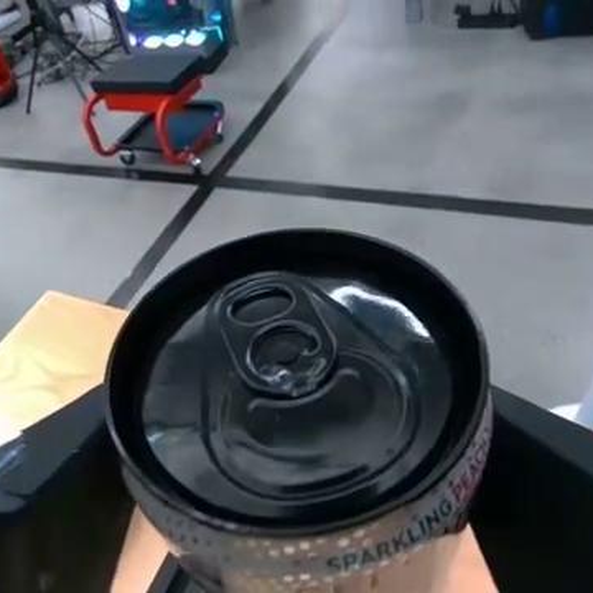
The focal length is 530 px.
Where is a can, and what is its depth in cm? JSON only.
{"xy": [298, 397], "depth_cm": 7.6}
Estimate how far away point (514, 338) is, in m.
1.20
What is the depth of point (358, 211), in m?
1.62
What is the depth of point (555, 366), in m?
1.13
